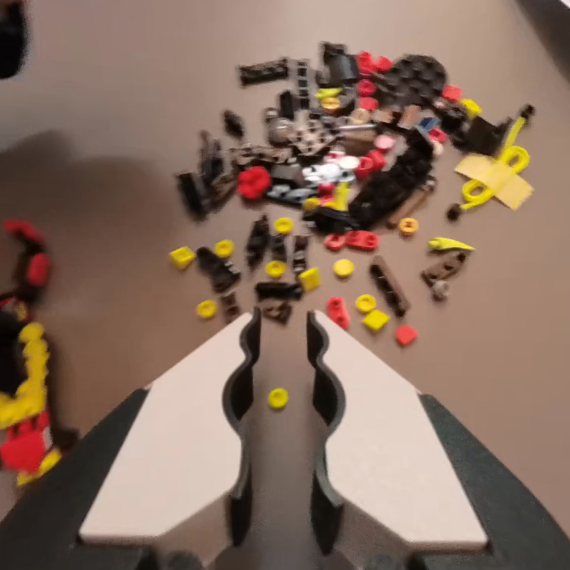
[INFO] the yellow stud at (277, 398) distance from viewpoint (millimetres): 166
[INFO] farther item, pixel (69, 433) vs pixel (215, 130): pixel (215, 130)
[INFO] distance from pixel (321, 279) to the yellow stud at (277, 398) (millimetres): 59
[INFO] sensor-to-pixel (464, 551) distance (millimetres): 56
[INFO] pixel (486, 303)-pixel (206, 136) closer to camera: pixel (486, 303)
